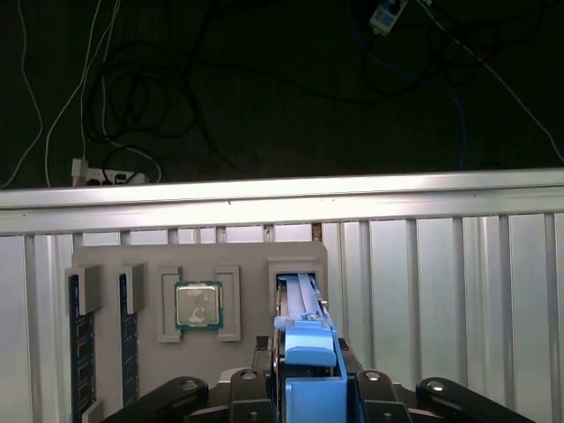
Is it the processor at <198, 305> or the disk at <310, 353> that's farther from the camera?
the processor
Can you estimate how far the point at <28, 196> is from the disk at <310, 353>?
approximately 11.2 in
Compare the depth of the point at <533, 153> and the point at <420, 274>. Which is farther?
the point at <533, 153>
The point at <442, 106> — depth?
approximately 44.4 in
When you look at this photo, can you tell me which of the two, the point at <519, 217> or the point at <376, 77>, is positioned farther away from the camera that took it?
the point at <376, 77>
what depth is the point at <28, 196> at
approximately 11.4 in
